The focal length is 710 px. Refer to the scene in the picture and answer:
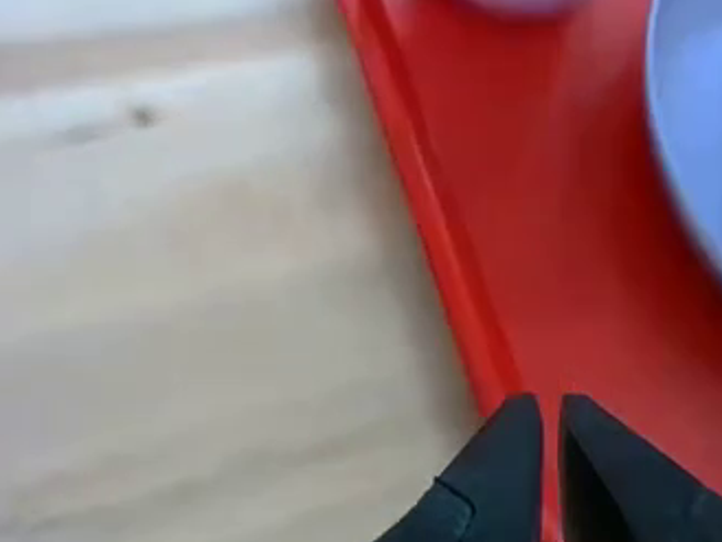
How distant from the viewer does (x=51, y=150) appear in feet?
0.90

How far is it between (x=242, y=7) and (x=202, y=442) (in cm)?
16.8

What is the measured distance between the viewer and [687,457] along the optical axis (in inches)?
9.59

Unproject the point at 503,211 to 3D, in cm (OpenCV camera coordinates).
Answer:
(5.5, -2.3, 27.1)

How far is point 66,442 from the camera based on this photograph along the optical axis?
0.24m

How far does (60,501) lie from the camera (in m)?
0.24

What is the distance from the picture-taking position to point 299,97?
0.28 meters

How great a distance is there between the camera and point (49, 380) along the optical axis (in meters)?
0.25

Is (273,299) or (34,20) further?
(34,20)

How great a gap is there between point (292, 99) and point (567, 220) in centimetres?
11.5

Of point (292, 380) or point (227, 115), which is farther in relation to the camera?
point (227, 115)

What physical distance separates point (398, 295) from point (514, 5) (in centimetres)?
12.7

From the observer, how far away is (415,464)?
243mm

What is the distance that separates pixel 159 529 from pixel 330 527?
0.05 meters

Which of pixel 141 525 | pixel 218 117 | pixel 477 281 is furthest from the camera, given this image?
pixel 218 117

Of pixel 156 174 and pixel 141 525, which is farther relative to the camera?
pixel 156 174

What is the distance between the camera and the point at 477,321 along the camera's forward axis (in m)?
0.24

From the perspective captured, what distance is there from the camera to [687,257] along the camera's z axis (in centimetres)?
26.9

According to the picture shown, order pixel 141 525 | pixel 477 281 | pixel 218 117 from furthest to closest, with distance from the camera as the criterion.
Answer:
pixel 218 117
pixel 477 281
pixel 141 525

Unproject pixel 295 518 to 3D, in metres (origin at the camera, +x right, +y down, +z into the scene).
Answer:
(-0.021, 0.081, 0.237)

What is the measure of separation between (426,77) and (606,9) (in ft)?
0.30

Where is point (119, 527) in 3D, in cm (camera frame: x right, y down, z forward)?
(-7.4, 8.1, 23.5)

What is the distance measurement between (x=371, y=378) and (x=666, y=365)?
111mm
